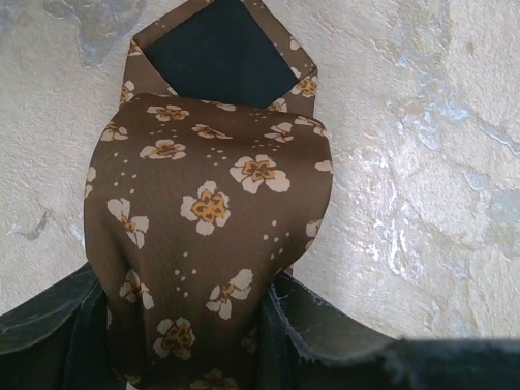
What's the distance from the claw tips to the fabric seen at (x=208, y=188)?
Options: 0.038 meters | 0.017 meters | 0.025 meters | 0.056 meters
0.056 meters

